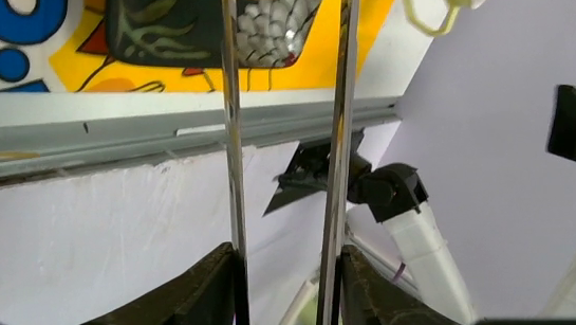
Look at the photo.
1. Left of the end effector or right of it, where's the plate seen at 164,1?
left
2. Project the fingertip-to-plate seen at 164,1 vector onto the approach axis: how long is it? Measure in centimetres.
~16.4 centimeters
